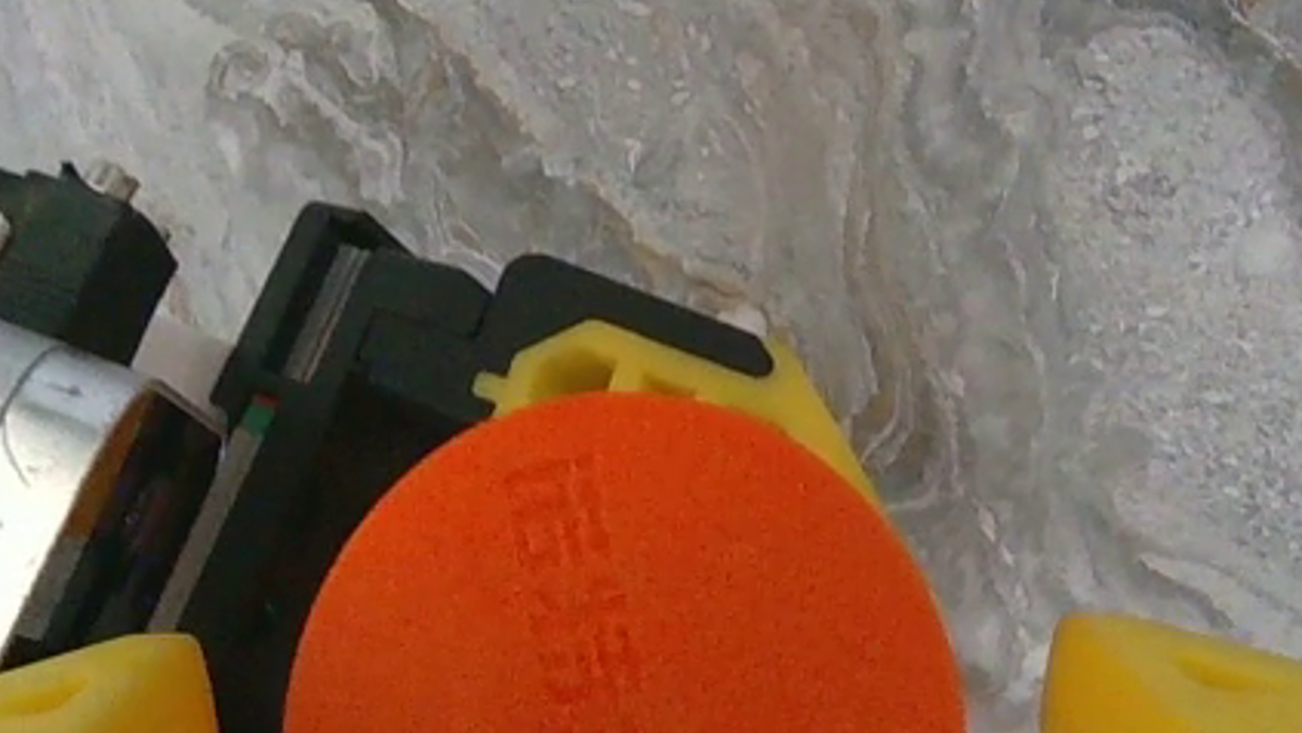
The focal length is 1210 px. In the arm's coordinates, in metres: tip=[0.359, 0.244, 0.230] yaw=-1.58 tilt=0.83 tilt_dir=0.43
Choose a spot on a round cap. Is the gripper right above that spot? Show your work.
Round cap: pixel (626, 703)
Going straight down, the gripper lands at: (627, 681)
Offset right in the picture: about 0.004 m
Offset up in the picture: about -0.001 m
Picture right, in the arm's axes = (cos(yaw), sin(yaw)) = (cos(-1.58), sin(-1.58)) = (-0.009, -1.000)
Picture up, in the arm's axes = (-sin(yaw), cos(yaw)) = (1.000, -0.009)
Move = offset right * picture right + offset up * picture up = 0.004 * (-0.009, -1.000) + (-0.001) * (1.000, -0.009) = (-0.001, -0.004) m
Goal = tip + move = (0.359, 0.244) + (-0.001, -0.004) = (0.358, 0.240) m
Distance to move = sqrt((-0.001)^2 + (-0.004)^2) = 0.004 m
Lined up (within 0.02 m)? 0.004 < 0.02, so yes
